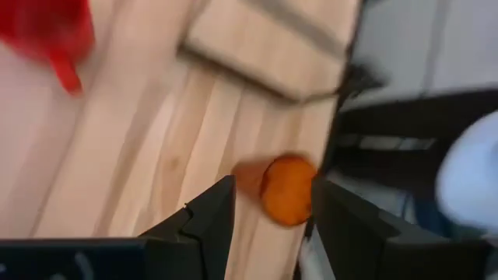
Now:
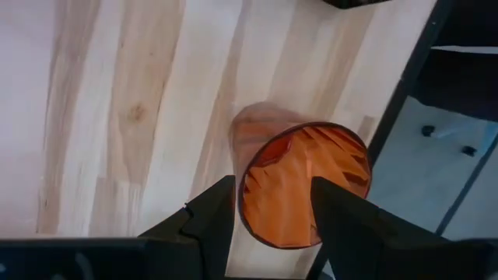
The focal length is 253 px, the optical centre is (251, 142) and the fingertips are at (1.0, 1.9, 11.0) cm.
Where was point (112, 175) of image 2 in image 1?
[151, 207]
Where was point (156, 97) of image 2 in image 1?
[187, 154]
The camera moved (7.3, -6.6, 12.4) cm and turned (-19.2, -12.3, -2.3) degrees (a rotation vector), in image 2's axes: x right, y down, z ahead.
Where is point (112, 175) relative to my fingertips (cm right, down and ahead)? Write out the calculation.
In image 1: (151, 207)
Lens distortion: small
Without the rotation = (151, 207) rotated by (19.2, 12.3, 2.3) degrees = (211, 117)
Shift in x = 211 - 112 = 99 px
Pixels from centre = 211 - 251 = -40 px
Depth = (focal length * move right - pixels from centre * move ahead) / shift = (253 * 7.3 - (-40) * 12.4) / 99 = (1846.9 - (-496)) / 99 = 2342.9 / 99 = 23.7 cm
Right of the camera = (x - centre x) * depth / focal length = (112 - 251) * 23.7 / 253 = -13.0 cm
Down from the camera = (y - centre y) * depth / focal length = (175 - 142) * 23.7 / 253 = 3.1 cm
From the fingertips = (right, down, depth) - fingertips = (-13.0, 3.1, 23.7) - (1.0, 1.9, 11.0) = (-14.0, 1.2, 12.7) cm
If I closed now, would that point be between the fingertips? no
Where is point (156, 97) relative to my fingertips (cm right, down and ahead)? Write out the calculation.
In image 1: (187, 154)
Lens distortion: small
Without the rotation = (187, 154) rotated by (19.2, 12.3, 2.3) degrees = (243, 66)
Shift in x = 243 - 156 = 87 px
Pixels from centre = 243 - 251 = -8 px
Depth = (focal length * move right - pixels from centre * move ahead) / shift = (253 * 7.3 - (-8) * 12.4) / 87 = (1846.9 - (-99.2)) / 87 = 1946.1 / 87 = 22.4 cm
Right of the camera = (x - centre x) * depth / focal length = (156 - 251) * 22.4 / 253 = -8.4 cm
Down from the camera = (y - centre y) * depth / focal length = (97 - 142) * 22.4 / 253 = -4.0 cm
From the fingertips = (right, down, depth) - fingertips = (-8.4, -4.0, 22.4) - (1.0, 1.9, 11.0) = (-9.4, -5.9, 11.4) cm
If I closed now, would that point be between the fingertips? no
